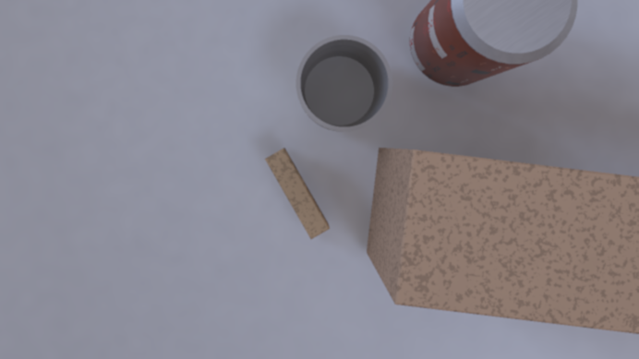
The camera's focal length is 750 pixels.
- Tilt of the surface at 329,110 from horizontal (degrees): 0
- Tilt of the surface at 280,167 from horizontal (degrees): 0
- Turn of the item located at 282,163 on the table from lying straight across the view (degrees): 60
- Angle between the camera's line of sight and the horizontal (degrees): 87
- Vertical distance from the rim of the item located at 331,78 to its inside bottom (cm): 5.7
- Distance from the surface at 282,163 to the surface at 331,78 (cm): 6.2
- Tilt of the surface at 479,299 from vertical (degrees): 90
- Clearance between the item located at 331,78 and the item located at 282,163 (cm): 2.2
